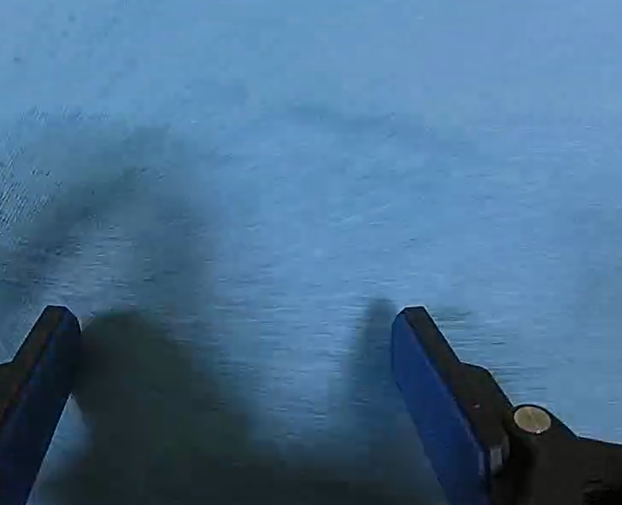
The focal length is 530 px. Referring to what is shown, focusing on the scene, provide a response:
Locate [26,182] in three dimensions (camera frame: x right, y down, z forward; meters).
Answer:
(-0.082, -0.019, 0.135)

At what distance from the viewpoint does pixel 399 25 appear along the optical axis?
18.6cm

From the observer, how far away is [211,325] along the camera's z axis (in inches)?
4.87

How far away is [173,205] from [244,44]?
2.76 inches

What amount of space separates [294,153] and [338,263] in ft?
0.122

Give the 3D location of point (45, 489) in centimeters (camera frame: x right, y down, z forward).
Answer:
(-5.6, 5.6, 9.8)

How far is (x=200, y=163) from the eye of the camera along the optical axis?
14.6cm

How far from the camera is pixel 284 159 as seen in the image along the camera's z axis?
0.150 meters

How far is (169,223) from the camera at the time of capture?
136mm

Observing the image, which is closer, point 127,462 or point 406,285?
point 127,462

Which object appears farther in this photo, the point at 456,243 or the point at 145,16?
the point at 145,16

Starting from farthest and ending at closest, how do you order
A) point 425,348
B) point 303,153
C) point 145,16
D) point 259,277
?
point 145,16, point 303,153, point 259,277, point 425,348

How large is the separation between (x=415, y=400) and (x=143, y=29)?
15.5 centimetres

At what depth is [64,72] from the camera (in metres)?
0.158

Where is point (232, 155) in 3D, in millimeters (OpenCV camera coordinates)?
(-22, -28, 149)

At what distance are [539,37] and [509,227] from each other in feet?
0.334

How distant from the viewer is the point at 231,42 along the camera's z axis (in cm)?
17.3

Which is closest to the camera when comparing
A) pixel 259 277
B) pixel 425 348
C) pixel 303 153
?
pixel 425 348

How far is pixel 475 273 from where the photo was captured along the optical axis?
0.451ft

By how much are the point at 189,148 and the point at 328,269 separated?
0.055m

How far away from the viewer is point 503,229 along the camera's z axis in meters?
0.145

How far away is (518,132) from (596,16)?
0.109 m

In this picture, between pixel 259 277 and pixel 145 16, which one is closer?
pixel 259 277
